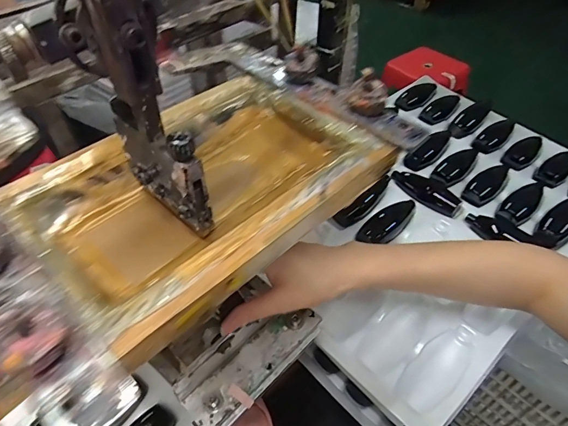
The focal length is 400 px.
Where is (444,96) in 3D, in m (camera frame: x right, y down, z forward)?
(0.289, -0.211, 0.738)

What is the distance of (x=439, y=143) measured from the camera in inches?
27.10

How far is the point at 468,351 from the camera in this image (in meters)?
0.424

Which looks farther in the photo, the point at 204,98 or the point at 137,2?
the point at 204,98

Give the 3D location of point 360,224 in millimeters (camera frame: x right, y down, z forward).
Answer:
(104, 15, 553)

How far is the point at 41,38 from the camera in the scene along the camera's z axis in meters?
0.189

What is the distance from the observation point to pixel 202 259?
0.230 metres

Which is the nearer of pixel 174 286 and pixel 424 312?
pixel 174 286

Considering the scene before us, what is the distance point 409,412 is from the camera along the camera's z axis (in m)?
0.379

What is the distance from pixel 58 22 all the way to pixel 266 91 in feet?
0.644

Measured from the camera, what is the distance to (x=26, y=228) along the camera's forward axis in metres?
0.246

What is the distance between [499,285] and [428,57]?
1.732 meters

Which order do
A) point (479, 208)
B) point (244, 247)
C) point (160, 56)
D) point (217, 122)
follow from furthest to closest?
point (479, 208), point (160, 56), point (217, 122), point (244, 247)

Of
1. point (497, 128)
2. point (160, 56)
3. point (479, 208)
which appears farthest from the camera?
point (497, 128)

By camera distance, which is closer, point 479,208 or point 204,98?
point 204,98

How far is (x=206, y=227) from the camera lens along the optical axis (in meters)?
0.262

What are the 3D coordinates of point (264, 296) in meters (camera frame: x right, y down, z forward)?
(-0.016, 0.069, 0.334)

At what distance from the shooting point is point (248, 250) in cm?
23.7

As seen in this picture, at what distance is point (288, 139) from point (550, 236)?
1.303 feet

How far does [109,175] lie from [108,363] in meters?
0.149

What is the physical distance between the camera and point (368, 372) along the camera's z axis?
0.413m

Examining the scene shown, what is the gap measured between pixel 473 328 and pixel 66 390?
40.0 cm

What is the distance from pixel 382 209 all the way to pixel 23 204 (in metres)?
0.425
